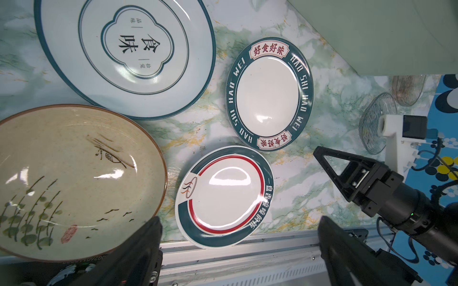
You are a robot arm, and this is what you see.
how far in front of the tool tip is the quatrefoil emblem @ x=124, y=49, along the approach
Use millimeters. 162 millimeters.
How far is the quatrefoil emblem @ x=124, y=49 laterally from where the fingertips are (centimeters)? Left 14.1 centimeters.
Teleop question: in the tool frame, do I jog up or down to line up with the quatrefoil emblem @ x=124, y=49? Up.
